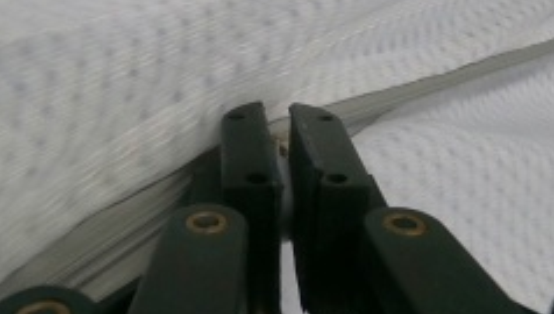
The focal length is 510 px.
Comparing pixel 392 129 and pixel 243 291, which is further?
pixel 392 129

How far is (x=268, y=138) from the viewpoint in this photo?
0.330 ft

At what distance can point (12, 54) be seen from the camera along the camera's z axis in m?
0.093

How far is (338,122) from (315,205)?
2.7 cm

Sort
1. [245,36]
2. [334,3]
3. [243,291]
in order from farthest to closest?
[334,3] → [245,36] → [243,291]

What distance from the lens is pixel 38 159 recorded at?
0.091 metres

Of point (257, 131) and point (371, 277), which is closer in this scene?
point (371, 277)

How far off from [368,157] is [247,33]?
53mm

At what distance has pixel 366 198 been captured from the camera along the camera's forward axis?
3.28 inches

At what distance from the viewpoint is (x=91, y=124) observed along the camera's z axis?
0.098 meters

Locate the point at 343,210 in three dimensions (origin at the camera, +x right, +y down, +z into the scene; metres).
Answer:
(0.011, 0.009, 0.083)

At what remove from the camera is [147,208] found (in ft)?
0.332

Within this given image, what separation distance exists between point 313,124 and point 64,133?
0.162 ft

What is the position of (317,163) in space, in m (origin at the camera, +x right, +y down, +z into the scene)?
(0.007, 0.001, 0.088)

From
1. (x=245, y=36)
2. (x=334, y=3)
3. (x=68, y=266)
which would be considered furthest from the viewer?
(x=334, y=3)

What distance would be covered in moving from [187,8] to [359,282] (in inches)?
3.06

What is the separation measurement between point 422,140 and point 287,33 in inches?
2.35

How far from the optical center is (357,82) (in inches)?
6.33

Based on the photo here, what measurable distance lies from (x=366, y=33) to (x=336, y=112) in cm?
4.0

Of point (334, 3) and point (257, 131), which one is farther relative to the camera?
point (334, 3)

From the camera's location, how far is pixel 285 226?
9.7 centimetres

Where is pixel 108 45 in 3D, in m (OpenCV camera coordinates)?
(-0.035, -0.023, 0.103)

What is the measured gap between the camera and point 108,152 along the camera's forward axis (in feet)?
0.326
